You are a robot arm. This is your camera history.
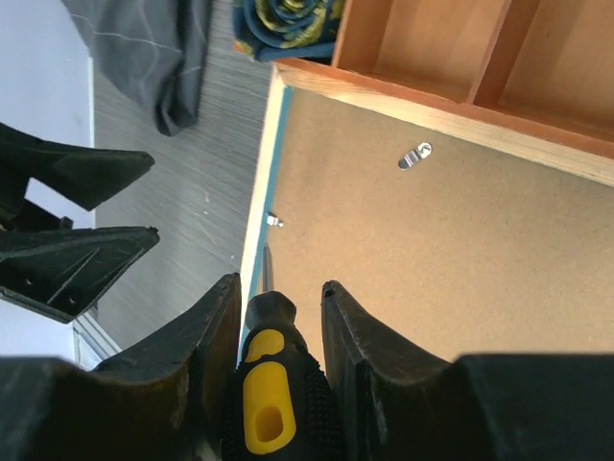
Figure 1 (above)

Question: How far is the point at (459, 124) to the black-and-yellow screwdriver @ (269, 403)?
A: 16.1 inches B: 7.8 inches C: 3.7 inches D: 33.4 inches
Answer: B

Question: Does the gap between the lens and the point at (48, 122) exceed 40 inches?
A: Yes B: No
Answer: B

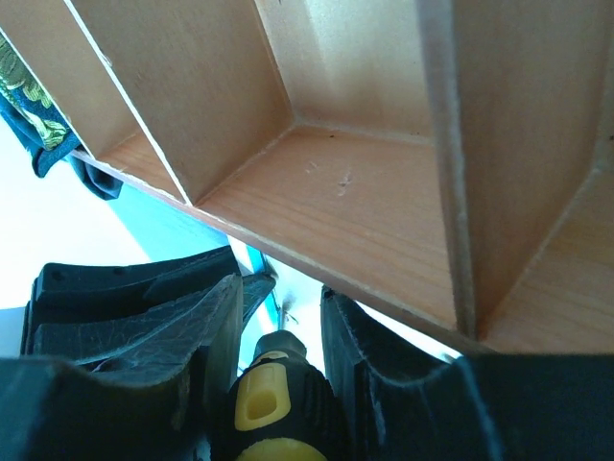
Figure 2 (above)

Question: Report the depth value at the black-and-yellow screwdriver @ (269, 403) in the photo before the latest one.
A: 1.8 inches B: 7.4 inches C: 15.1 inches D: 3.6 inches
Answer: D

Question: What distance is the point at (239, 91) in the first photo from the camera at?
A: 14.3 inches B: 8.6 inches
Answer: A

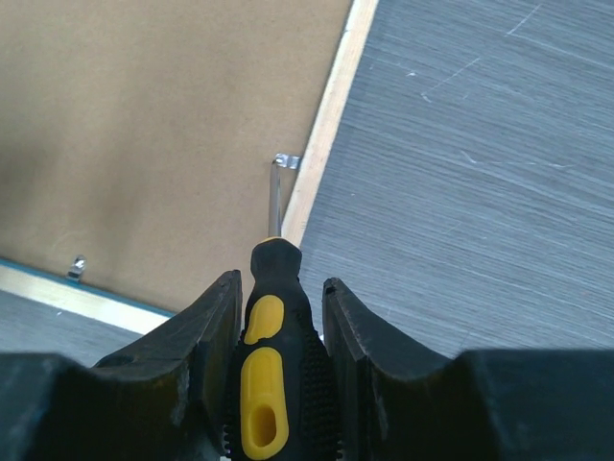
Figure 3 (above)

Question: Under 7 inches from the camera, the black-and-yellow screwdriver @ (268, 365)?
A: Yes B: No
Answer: A

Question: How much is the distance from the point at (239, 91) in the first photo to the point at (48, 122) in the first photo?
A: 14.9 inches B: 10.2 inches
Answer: A

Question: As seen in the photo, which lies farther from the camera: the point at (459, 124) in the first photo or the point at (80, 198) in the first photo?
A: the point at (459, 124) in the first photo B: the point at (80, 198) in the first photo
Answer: B

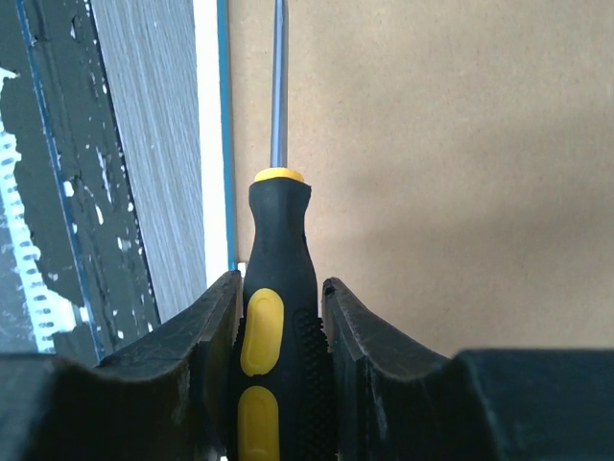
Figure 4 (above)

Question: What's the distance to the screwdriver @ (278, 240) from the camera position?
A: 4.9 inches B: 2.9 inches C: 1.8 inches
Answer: A

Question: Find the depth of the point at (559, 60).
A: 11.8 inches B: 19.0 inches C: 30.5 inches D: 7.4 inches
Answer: D

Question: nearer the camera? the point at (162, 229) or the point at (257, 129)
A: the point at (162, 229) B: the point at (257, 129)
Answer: B

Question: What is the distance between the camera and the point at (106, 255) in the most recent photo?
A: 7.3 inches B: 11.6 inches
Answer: B

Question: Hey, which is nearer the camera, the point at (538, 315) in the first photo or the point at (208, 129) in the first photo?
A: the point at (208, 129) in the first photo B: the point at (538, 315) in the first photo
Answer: B

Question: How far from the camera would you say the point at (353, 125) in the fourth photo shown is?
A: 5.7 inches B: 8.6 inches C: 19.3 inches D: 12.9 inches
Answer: B

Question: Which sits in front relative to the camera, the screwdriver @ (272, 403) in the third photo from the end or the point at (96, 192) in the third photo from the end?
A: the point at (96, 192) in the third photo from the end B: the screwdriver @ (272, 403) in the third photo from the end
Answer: B

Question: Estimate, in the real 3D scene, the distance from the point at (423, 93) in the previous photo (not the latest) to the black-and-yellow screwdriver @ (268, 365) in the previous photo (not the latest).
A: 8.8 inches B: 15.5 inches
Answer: A

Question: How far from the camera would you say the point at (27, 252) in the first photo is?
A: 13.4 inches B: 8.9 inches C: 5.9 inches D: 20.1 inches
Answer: B

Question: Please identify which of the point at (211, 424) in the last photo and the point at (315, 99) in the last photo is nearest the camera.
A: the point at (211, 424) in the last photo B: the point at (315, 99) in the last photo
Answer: A

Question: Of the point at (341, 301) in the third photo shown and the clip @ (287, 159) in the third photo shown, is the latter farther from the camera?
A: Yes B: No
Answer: A

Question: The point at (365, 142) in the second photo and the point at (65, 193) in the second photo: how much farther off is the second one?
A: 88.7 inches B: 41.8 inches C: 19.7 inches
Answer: C

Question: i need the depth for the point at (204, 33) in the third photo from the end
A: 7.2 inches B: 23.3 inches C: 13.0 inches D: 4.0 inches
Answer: D

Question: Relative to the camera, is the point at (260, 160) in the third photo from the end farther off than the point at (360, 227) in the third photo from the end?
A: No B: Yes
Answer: B

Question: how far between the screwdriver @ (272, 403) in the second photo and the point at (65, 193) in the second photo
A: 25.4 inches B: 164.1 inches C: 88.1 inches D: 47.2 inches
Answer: A

